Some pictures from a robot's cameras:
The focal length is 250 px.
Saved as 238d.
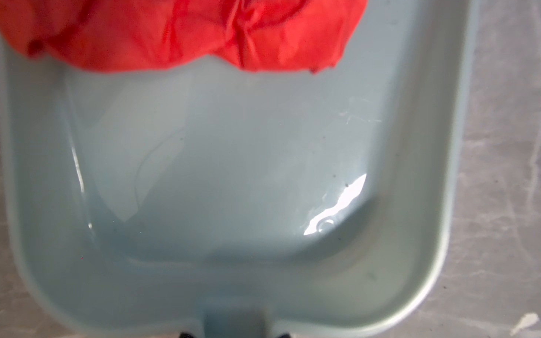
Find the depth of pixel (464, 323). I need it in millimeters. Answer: 123
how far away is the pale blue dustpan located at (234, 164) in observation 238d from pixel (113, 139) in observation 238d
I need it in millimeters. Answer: 41
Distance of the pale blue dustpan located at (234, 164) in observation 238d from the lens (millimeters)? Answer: 85
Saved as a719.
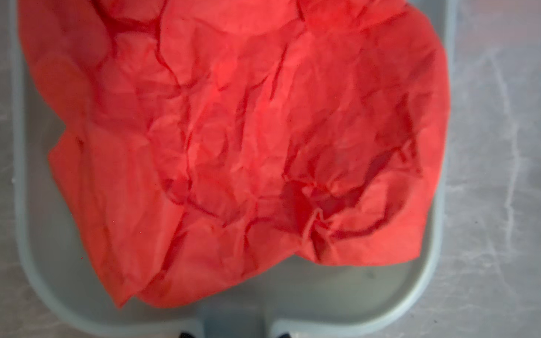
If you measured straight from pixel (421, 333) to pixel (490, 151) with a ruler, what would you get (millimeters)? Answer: 78
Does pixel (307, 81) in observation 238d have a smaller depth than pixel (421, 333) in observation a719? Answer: yes
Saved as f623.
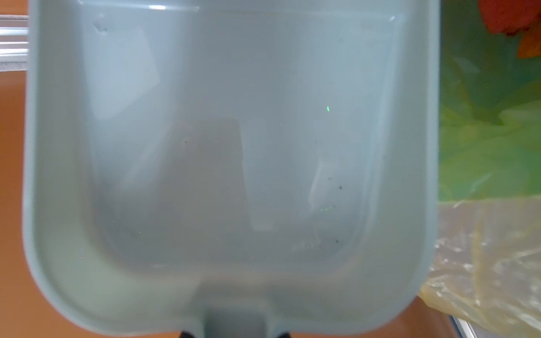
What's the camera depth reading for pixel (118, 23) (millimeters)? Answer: 74
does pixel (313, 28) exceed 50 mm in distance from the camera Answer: yes
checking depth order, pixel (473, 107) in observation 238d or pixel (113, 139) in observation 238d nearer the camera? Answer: pixel (113, 139) in observation 238d
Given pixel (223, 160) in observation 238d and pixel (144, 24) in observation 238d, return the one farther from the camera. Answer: pixel (223, 160) in observation 238d
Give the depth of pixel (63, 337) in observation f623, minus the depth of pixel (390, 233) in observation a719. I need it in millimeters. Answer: 159
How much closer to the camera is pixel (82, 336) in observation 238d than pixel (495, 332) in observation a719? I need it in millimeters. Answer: 37
